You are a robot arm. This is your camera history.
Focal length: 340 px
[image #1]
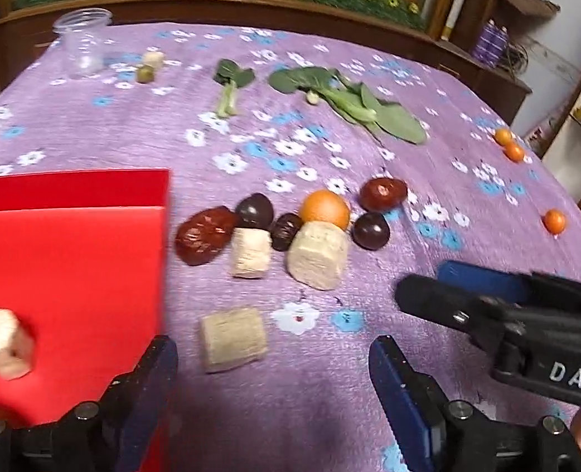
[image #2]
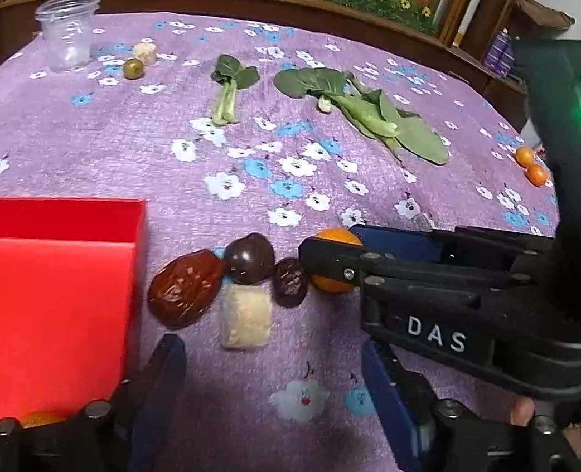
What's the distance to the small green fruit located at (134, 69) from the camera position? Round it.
About 12 in.
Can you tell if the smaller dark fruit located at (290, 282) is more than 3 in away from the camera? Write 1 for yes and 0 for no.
1
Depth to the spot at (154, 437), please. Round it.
About 3 in.
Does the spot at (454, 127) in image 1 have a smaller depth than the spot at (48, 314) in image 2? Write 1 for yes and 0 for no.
0
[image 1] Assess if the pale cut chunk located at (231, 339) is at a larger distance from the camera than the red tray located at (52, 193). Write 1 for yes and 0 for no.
0
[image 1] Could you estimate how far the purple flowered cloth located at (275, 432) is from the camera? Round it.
About 6 in.
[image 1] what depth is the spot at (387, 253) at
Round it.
About 10 in.
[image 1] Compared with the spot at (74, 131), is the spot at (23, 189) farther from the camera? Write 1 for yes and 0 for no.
0
